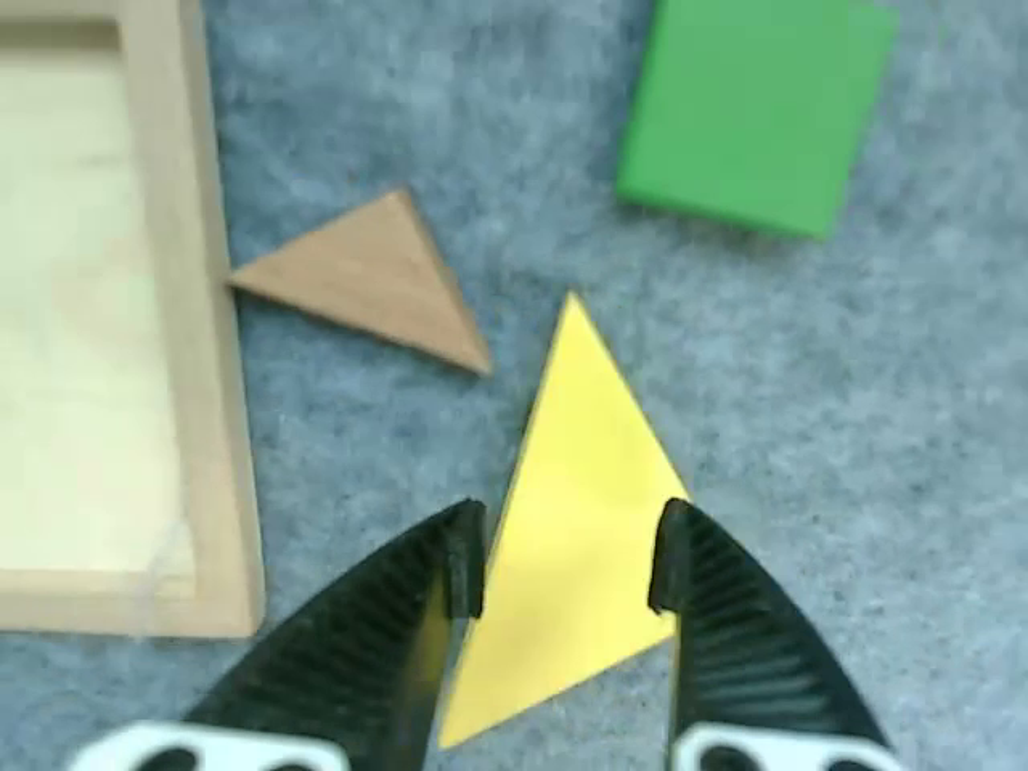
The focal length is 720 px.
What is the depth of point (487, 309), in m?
0.13
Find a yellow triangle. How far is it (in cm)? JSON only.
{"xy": [566, 617], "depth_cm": 15.0}
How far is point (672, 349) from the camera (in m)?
0.13
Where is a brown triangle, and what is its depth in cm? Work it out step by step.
Pixel: (370, 272)
Edges: (359, 329), (407, 191)
Size in pixels = √((407 - 359)² + (329 - 191)²) = 146 px
Actual size ≈ 2.5 cm
Distance = focal length × actual size / size in pixels = 720 × 2.5 / 146 = 12.3 cm
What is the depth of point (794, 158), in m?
0.11
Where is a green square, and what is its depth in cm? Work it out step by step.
Pixel: (755, 92)
Edges: (641, 75), (861, 130)
Size in pixels = √((861 - 641)² + (130 - 75)²) = 227 px
Actual size ≈ 3.5 cm
Distance = focal length × actual size / size in pixels = 720 × 3.5 / 227 = 11.1 cm
